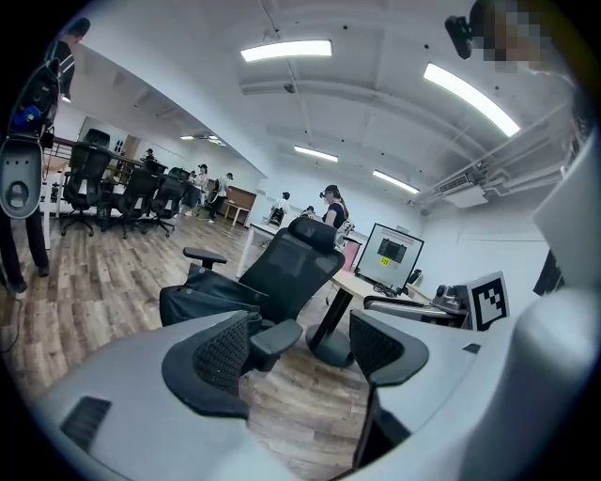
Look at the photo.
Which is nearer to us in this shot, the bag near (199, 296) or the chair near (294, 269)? The bag.
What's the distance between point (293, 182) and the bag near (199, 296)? Approximately 5.09 m.
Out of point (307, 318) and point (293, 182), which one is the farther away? Point (293, 182) is the more distant one.
